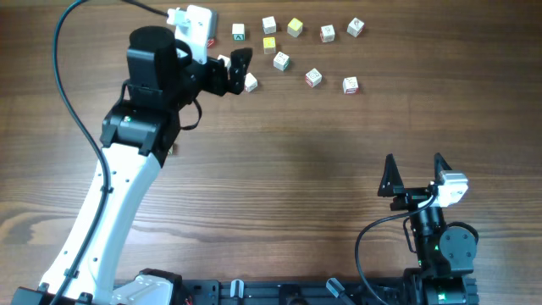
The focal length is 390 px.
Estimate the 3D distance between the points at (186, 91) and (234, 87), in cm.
9.1
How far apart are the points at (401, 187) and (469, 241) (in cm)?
13.6
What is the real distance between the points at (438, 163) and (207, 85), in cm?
46.2
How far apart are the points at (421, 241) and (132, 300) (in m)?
0.474
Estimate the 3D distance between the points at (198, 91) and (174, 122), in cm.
9.5
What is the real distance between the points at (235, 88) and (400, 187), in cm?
33.2
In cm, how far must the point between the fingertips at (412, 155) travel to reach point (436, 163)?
5.1
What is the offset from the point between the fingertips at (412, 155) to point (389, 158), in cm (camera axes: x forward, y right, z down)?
-1.6, -5.0, 0.5
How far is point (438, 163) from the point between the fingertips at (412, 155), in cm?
5.4
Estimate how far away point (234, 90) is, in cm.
62.6
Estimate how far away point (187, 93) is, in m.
0.561
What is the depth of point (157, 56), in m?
0.473
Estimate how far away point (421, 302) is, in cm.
63.6
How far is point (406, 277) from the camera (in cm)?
71.1
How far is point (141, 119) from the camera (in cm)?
48.3
